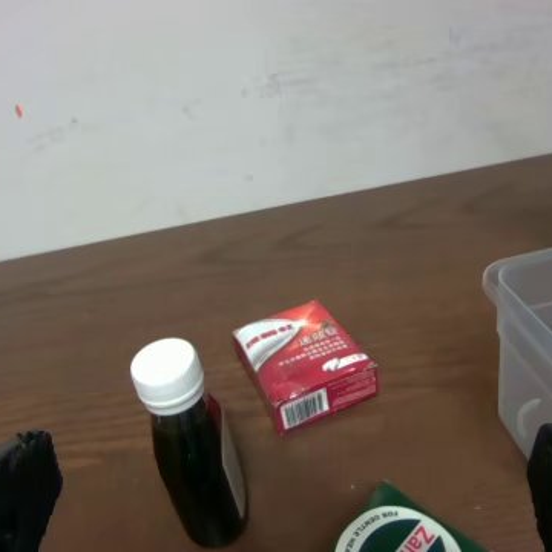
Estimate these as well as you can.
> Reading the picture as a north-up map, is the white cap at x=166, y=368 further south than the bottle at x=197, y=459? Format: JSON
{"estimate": "no"}
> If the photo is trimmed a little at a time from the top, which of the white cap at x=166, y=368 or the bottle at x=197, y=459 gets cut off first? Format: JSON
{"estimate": "the white cap"}
